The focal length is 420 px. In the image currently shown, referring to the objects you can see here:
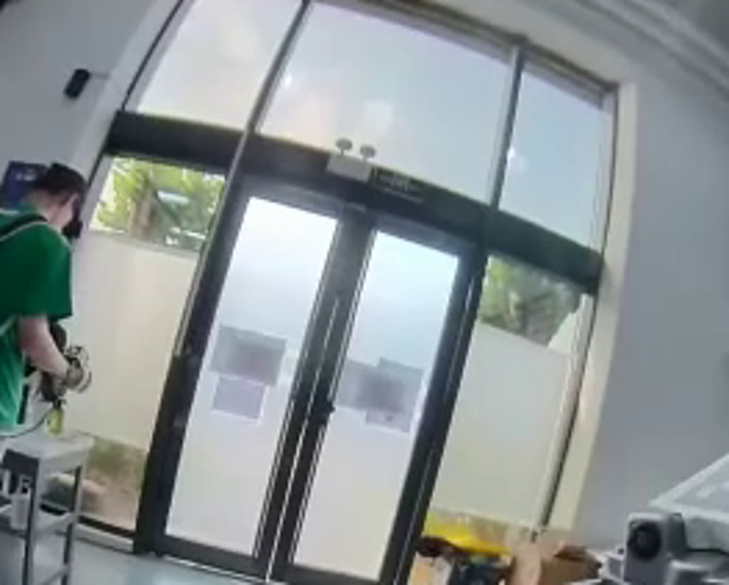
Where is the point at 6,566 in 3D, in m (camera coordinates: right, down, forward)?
(-1.534, 1.033, 1.161)

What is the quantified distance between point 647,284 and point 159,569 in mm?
3571

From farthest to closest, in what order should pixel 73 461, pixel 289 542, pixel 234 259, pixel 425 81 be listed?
pixel 425 81 > pixel 234 259 > pixel 289 542 > pixel 73 461

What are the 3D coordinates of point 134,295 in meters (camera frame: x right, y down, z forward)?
(-1.404, -0.039, 2.432)

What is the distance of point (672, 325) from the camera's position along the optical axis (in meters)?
2.548

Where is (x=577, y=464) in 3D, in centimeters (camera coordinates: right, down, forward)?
(137.7, 102.2, 232.9)

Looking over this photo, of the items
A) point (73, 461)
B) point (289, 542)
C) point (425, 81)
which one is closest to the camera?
point (73, 461)

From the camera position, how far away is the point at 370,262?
2667 mm

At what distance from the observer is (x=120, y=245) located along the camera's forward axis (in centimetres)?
250.4

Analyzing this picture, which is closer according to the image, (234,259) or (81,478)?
(81,478)

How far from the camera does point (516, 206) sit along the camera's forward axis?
9.562 feet

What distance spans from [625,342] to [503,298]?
0.848 m

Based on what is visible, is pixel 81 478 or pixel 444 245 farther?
pixel 444 245

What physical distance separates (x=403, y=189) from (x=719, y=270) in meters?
2.419

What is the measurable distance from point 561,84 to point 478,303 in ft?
6.800

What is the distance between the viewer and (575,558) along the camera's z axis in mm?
1798

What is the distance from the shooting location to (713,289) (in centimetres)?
266.0

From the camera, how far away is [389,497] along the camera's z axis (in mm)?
2305

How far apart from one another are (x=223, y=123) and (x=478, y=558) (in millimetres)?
3167

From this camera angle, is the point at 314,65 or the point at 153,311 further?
the point at 314,65

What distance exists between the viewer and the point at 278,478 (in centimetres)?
223.9

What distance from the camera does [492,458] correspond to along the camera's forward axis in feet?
8.050

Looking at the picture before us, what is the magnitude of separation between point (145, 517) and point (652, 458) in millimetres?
3266
